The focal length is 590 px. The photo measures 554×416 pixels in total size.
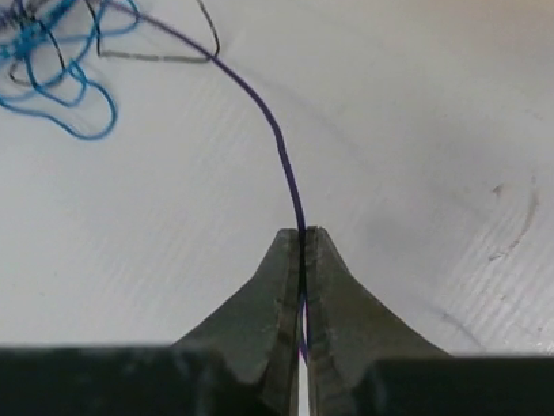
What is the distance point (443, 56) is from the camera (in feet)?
0.85

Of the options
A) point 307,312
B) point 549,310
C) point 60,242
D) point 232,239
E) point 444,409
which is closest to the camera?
point 444,409

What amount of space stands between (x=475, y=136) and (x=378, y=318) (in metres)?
0.19

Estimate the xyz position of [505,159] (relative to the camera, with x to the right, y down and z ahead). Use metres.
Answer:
(0.101, -0.021, 0.252)

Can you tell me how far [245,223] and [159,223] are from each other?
4.4cm

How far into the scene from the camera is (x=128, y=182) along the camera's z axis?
296 mm

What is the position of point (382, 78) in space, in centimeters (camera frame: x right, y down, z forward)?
(4.9, -6.0, 26.6)

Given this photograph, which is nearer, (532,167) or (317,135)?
(532,167)

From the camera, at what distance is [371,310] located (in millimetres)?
92

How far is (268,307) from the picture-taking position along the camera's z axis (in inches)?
3.68

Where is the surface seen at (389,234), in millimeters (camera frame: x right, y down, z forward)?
(51, 12, 265)

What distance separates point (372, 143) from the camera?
267 mm

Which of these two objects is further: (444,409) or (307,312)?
(307,312)

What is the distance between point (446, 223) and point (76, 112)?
19.2cm

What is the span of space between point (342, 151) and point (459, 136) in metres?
0.05

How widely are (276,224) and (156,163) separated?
68 mm

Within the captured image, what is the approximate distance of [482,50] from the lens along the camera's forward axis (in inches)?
10.02

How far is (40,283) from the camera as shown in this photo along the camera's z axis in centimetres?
30.8

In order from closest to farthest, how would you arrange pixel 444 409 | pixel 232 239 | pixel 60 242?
pixel 444 409 → pixel 232 239 → pixel 60 242

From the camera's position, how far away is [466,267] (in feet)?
0.84

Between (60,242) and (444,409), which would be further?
(60,242)

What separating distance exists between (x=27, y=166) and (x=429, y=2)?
0.716 ft

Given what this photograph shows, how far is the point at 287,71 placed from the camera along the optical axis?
0.28m
